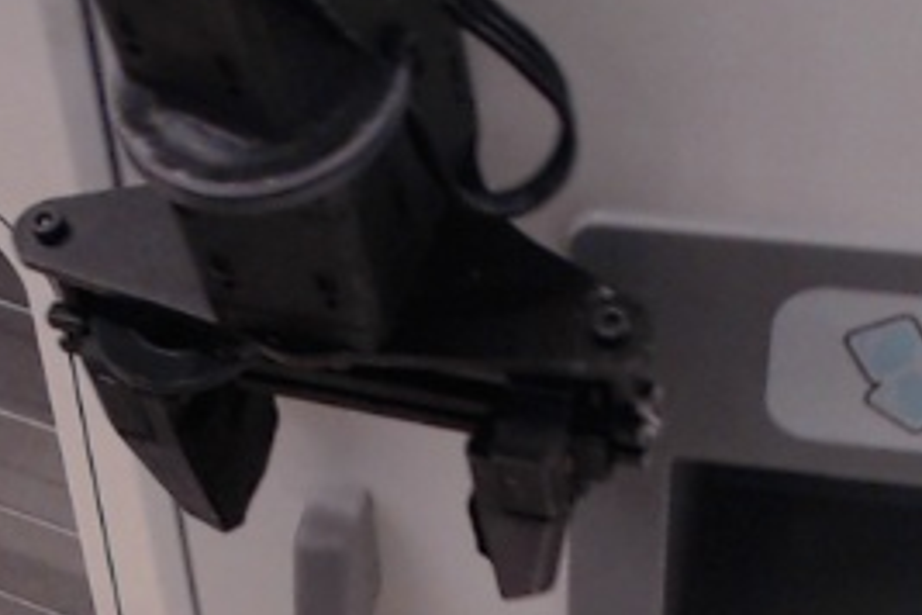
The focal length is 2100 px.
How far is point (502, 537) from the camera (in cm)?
33.9
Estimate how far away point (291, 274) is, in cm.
29.8
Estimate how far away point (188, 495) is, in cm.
36.8
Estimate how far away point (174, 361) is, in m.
0.34
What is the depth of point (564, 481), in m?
0.33
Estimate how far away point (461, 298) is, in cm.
31.3
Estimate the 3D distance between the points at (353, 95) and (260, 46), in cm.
2.4
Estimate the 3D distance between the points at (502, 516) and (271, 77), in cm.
9.5
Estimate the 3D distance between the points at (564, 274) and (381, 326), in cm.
2.9
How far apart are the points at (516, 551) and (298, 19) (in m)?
0.11
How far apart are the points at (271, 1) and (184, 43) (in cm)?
1.6
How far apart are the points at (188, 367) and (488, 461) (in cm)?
5.7
